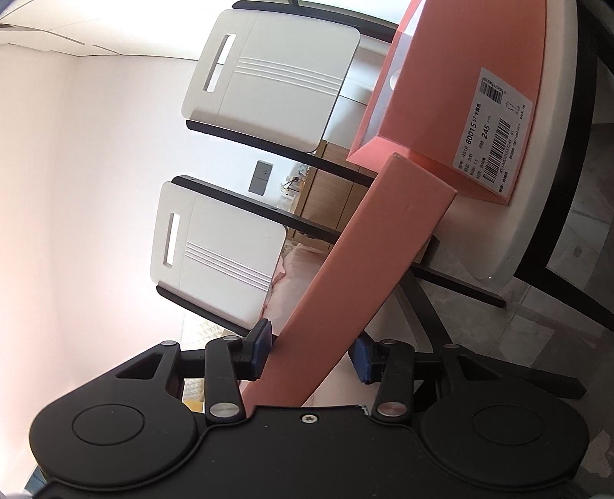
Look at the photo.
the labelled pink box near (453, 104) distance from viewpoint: 15.3 centimetres
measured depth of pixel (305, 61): 46.3 centimetres
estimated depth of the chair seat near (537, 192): 14.4 centimetres
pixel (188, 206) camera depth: 61.2 centimetres
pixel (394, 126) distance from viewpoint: 16.2 centimetres
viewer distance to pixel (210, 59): 48.9 centimetres
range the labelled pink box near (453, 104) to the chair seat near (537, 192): 8.2 centimetres
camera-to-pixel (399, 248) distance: 10.2 centimetres
